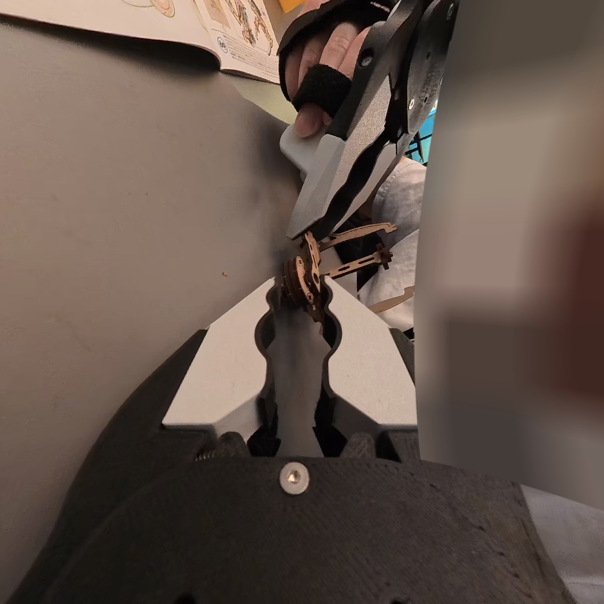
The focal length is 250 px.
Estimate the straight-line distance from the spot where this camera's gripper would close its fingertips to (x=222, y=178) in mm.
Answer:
77

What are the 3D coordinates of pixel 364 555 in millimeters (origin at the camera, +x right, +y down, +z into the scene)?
(10, 41, 41)

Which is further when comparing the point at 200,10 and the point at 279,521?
the point at 200,10

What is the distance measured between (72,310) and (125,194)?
50mm

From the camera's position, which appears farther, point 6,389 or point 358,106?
point 358,106

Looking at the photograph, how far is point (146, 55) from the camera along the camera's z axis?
120mm

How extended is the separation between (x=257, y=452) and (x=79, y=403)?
9.0cm

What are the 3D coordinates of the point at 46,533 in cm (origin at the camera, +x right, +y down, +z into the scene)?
(-6.6, 6.0, 6.6)

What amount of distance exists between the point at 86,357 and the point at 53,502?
3.8 centimetres

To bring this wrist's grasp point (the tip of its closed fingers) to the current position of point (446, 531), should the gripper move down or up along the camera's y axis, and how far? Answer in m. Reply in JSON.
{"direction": "down", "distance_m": 0.054}

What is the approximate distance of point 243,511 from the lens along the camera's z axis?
0.046 m

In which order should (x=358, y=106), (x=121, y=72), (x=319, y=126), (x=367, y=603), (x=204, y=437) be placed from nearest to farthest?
(x=367, y=603)
(x=204, y=437)
(x=121, y=72)
(x=358, y=106)
(x=319, y=126)

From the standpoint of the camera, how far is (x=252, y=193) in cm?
17.9

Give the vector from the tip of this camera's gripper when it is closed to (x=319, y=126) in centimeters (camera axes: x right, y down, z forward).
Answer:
(1.2, -9.9, 1.1)

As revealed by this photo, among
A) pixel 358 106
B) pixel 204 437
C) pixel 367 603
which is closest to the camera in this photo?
pixel 367 603

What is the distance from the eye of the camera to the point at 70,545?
0.148 ft

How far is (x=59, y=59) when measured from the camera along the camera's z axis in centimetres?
8.8

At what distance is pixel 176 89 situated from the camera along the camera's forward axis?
0.133 meters

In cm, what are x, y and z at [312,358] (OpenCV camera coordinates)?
(0.9, 4.8, 21.6)

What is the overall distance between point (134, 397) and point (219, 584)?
4.9 centimetres

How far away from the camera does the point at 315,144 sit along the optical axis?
0.166m

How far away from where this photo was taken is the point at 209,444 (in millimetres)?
63

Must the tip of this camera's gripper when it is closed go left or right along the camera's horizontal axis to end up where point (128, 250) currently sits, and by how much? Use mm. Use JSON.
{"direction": "left", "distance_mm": 66}

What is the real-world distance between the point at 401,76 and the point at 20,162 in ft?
0.605

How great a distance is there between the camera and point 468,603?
0.037m

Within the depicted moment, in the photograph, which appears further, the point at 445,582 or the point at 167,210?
the point at 167,210

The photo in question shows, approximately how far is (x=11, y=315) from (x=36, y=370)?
0.053 feet
